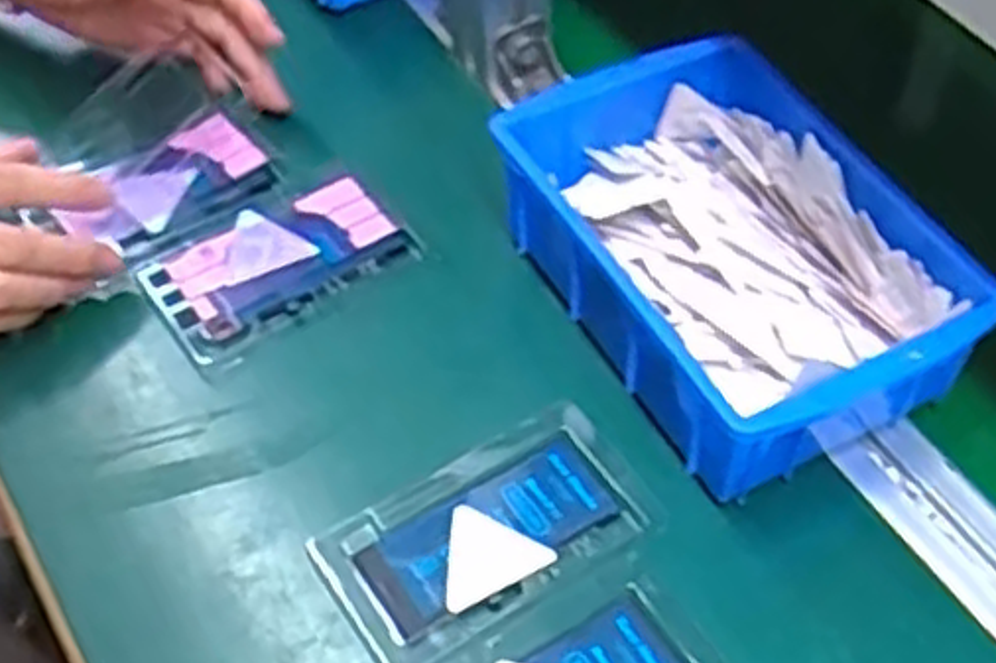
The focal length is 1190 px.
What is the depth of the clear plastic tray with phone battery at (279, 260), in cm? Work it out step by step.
Edges: (165, 325), (380, 202)
Real size ≈ 11.5 cm
Apparent size = √((380 - 165)² + (325 - 202)²) = 248 px
Depth = focal length × real size / apparent size = 1190 × 11.5 / 248 = 55.2 cm
